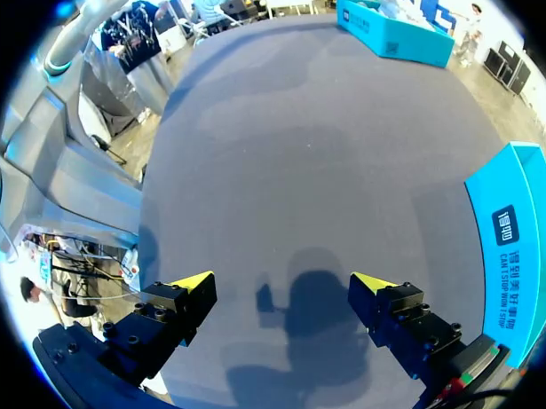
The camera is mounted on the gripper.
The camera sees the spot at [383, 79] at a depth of 308 mm.
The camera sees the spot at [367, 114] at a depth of 285 mm.
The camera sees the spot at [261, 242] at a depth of 255 mm.
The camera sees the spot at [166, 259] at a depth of 281 mm.
